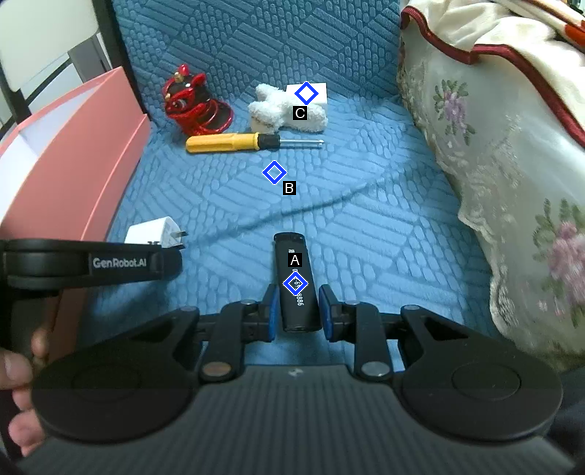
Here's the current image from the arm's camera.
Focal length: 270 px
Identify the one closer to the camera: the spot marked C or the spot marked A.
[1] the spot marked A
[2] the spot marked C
[1]
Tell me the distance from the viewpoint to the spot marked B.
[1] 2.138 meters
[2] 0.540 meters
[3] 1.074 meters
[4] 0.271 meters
[4]
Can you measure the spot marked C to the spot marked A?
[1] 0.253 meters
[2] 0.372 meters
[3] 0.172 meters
[1]
